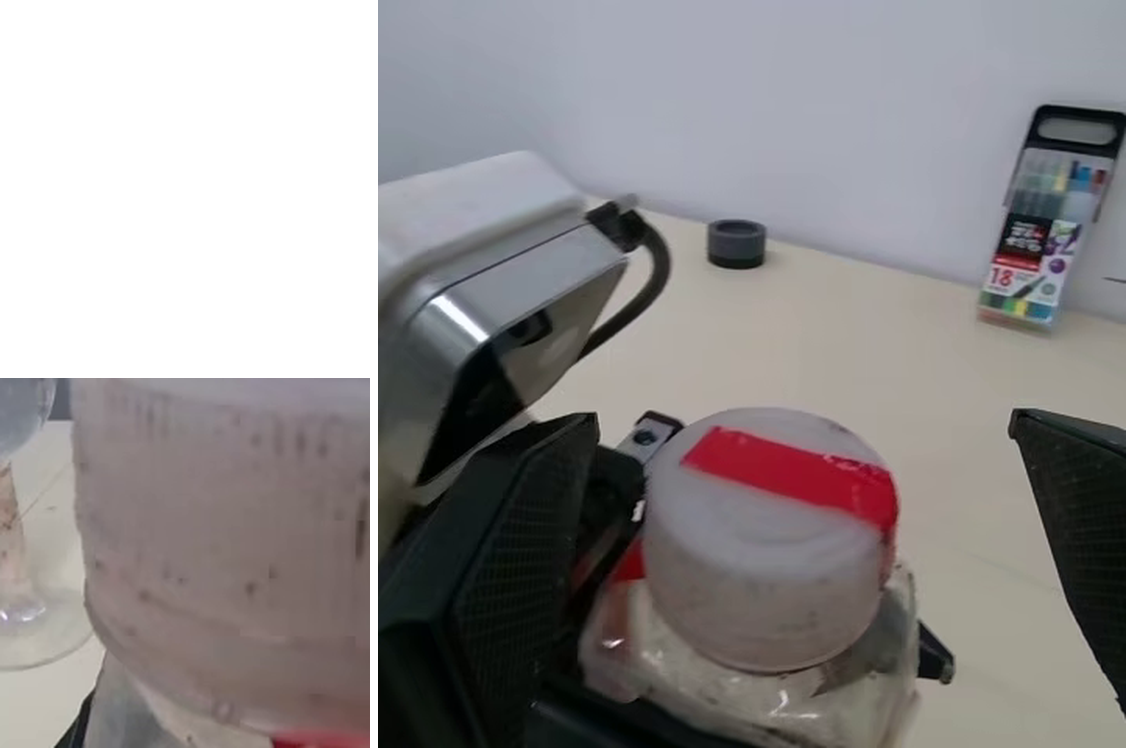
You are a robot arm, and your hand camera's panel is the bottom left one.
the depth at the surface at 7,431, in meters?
About 0.287m.

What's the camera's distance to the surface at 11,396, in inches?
About 11.1in.

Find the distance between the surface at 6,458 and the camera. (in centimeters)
About 29.9cm.

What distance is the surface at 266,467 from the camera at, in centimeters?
About 7.1cm.

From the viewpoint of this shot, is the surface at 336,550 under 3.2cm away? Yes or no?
No.

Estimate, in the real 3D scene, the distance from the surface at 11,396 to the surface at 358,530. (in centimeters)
About 23.4cm.

